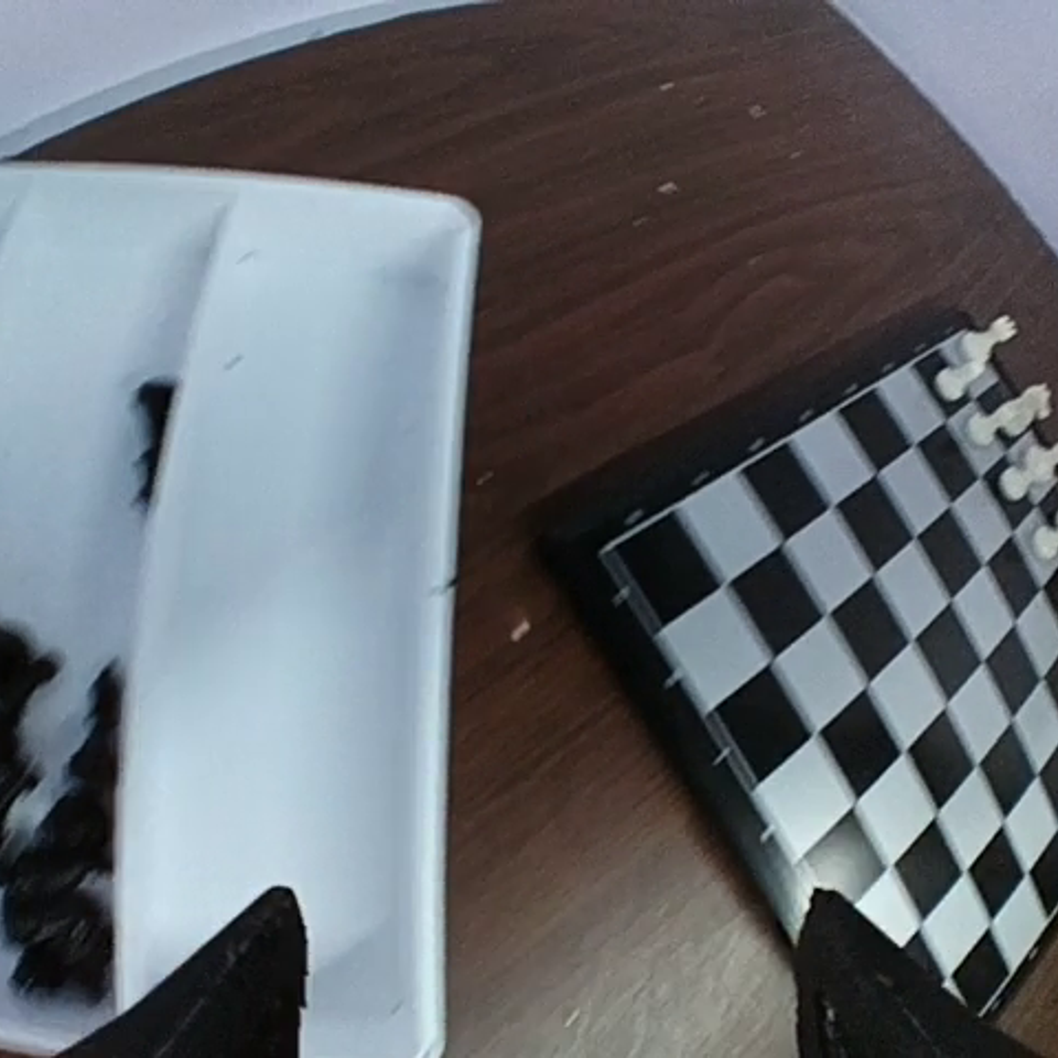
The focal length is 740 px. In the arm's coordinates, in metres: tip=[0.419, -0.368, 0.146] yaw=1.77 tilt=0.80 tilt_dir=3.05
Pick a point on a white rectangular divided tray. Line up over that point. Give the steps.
White rectangular divided tray: pixel (274, 607)
Going straight down, the gripper lands at: (452, 871)
Gap right in the image ≈ -0.053 m
Gap up in the image ≈ 0.074 m
Image right, in the arm's axes = (cos(yaw), sin(yaw)) = (cos(1.77), sin(1.77)) = (-0.198, 0.980)
Image up, in the arm's axes = (-sin(yaw), cos(yaw)) = (-0.980, -0.198)
Move = gap right * image right + gap up * image up = -0.053 * (-0.198, 0.980) + 0.074 * (-0.980, -0.198) = (-0.062, -0.067) m
Target = tip + move = (0.419, -0.368) + (-0.062, -0.067) = (0.357, -0.435) m
Length of the move = sqrt((-0.062)^2 + (-0.067)^2) = 0.091 m
Lined up before the move (within 0.02 m)? 0.091 >= 0.02, so no
